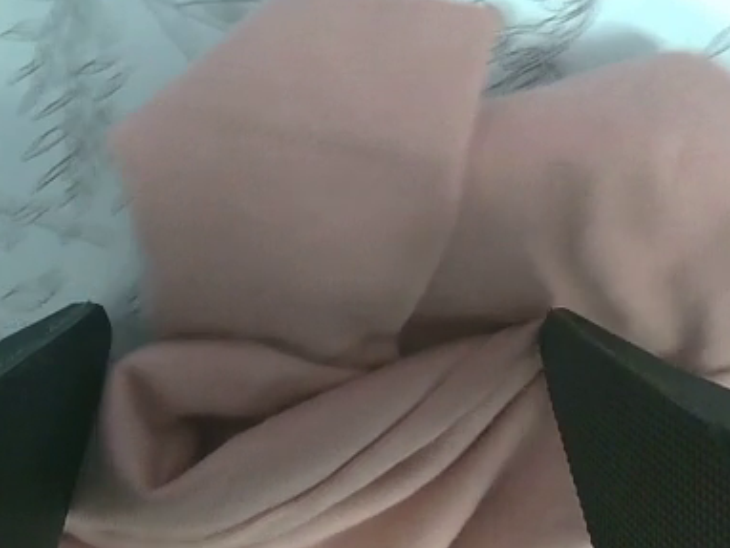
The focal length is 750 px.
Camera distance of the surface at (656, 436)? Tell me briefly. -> 10.2 cm.
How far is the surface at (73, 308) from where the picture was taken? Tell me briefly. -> 14.1 cm from the camera.
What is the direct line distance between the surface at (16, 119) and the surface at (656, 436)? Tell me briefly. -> Roughly 11.9 cm in a straight line.
